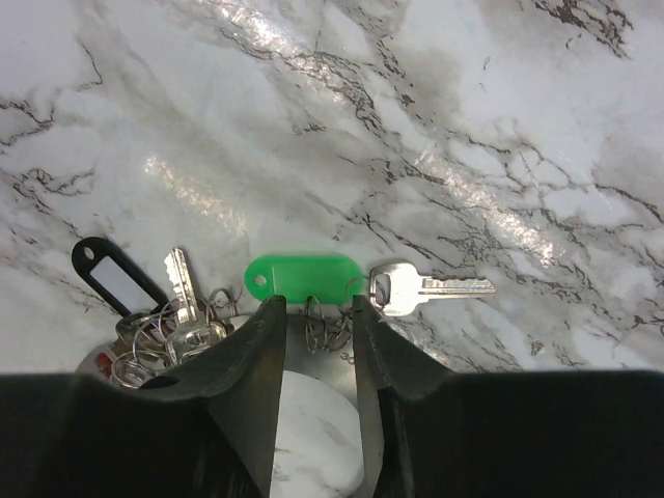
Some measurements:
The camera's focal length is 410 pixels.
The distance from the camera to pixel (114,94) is 6.1 inches.
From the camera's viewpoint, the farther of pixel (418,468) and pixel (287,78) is pixel (287,78).
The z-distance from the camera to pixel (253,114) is 6.1 inches.
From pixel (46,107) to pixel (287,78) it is 3.8 inches.
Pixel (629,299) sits 6.6 inches from the camera.
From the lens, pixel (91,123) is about 6.3 inches away.
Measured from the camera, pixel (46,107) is 6.2 inches away.
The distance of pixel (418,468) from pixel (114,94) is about 6.6 inches.
